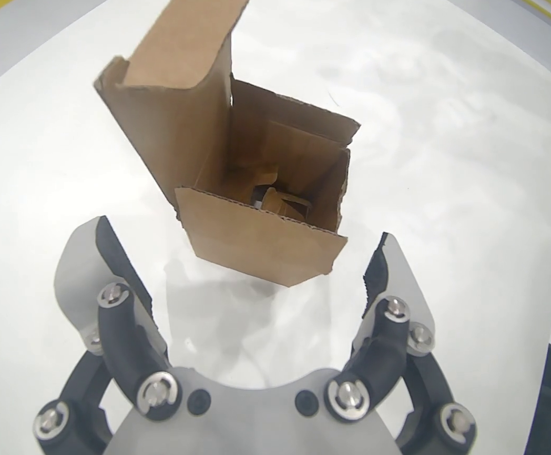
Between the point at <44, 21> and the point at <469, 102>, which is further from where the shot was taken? That's the point at <44, 21>.
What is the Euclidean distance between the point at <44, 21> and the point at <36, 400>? I'd say 164.8 cm.
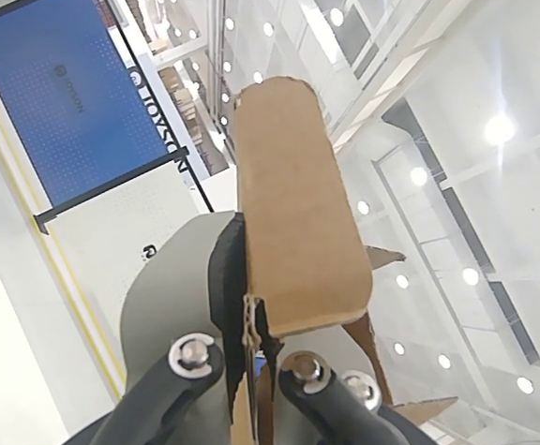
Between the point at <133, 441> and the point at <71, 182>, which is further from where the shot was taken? That's the point at <71, 182>.
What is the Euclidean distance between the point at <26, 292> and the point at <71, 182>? I'd say 103.0 cm.
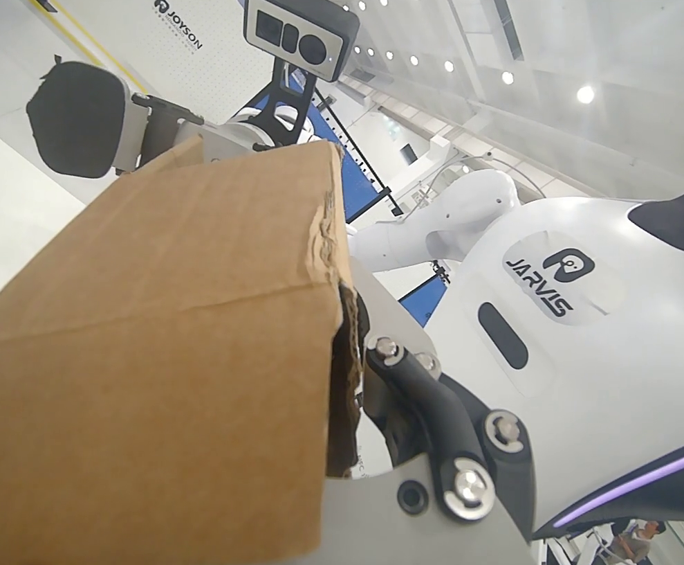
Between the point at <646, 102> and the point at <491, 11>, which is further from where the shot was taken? That's the point at <491, 11>.
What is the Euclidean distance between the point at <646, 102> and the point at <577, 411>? I'd say 541.4 cm.
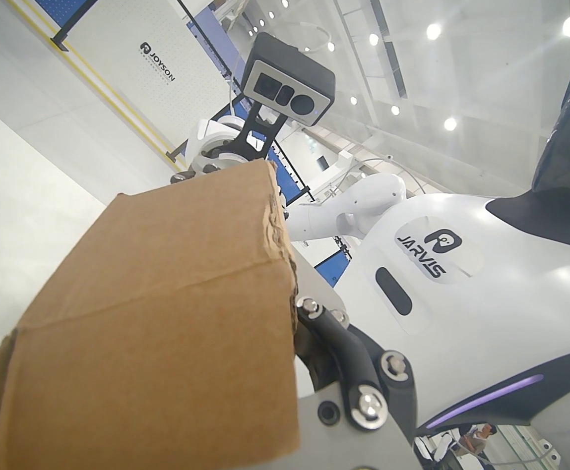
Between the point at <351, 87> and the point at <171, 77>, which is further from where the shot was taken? That's the point at <351, 87>.
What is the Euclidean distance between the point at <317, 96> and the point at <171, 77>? I'd say 287.6 cm.
